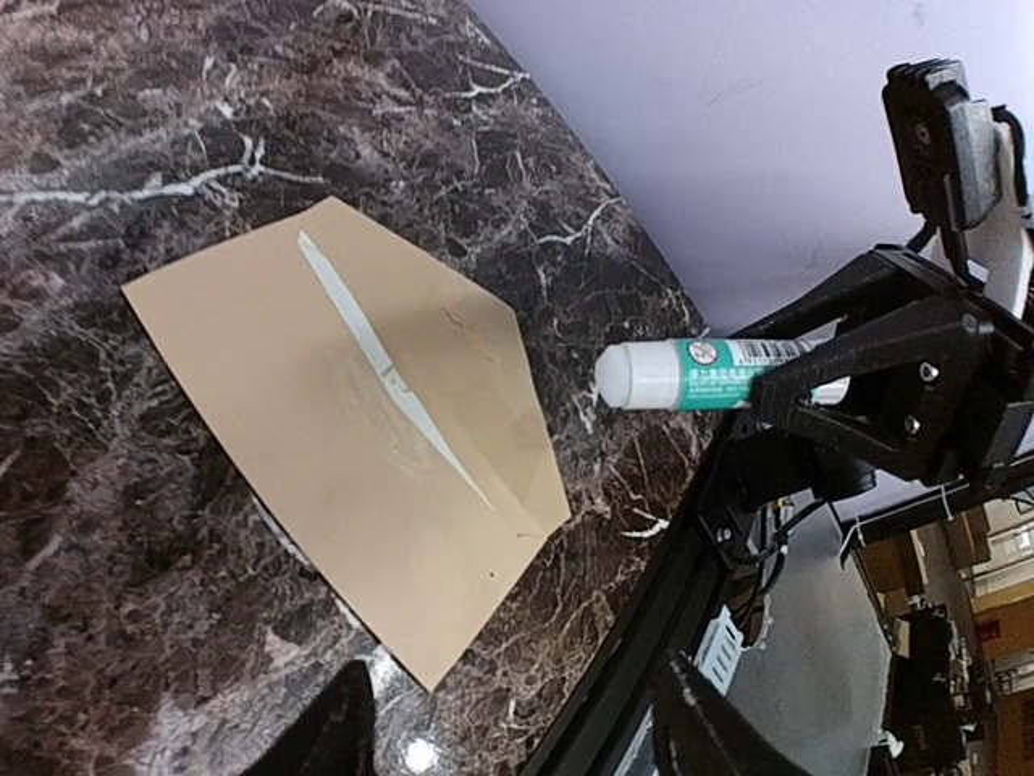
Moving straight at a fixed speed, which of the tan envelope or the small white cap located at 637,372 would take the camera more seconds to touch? the tan envelope
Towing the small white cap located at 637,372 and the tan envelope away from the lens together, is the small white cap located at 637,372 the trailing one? yes
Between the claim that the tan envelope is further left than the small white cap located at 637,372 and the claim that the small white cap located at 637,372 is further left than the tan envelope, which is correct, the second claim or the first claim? the first claim
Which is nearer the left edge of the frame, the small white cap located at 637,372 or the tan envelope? the tan envelope
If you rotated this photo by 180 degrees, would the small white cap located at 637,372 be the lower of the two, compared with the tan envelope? yes
